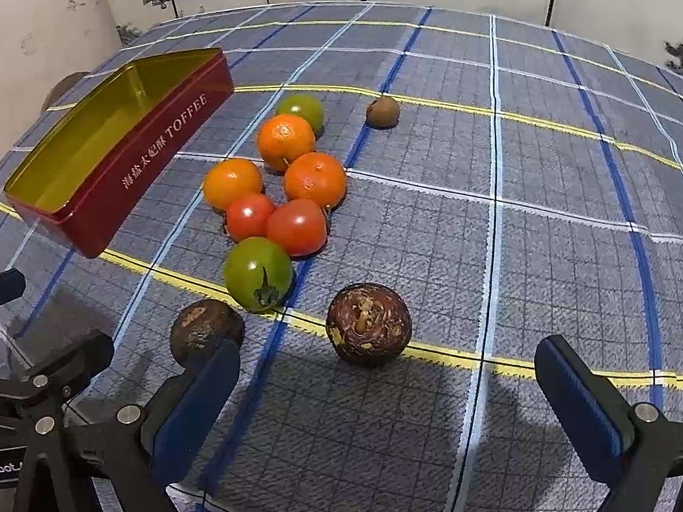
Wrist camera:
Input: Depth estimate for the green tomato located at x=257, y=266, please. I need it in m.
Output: Around 0.157 meters
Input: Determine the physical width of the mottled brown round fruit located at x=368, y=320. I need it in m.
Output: Around 0.039 meters
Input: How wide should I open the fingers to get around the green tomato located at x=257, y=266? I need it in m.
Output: Around 0.035 meters
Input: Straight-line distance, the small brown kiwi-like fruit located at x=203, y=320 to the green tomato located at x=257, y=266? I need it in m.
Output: Around 0.038 meters
